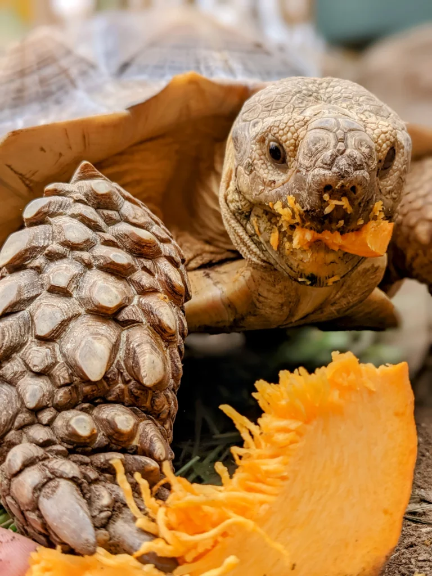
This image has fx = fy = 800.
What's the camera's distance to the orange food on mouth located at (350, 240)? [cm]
around 32.7 cm
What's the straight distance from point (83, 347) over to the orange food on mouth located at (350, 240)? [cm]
around 11.7 cm
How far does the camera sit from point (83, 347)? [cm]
around 28.8 cm
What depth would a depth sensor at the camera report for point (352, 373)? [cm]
around 29.9 cm
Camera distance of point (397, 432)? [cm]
around 29.5 cm
